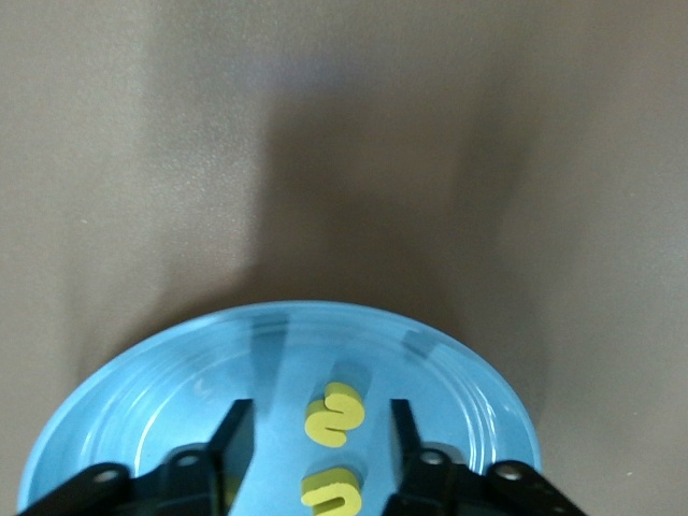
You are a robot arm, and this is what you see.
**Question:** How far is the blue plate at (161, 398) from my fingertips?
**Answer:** 6.1 centimetres.

